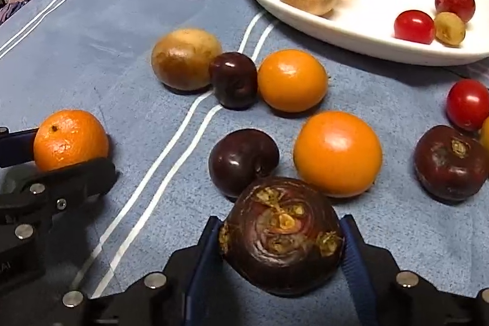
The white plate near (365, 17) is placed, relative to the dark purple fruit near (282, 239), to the right in this shot.
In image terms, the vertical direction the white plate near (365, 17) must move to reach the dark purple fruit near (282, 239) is down.
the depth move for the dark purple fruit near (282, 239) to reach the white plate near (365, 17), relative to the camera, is farther
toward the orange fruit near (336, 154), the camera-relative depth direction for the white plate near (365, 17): closer
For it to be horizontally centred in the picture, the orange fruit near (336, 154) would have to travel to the left.
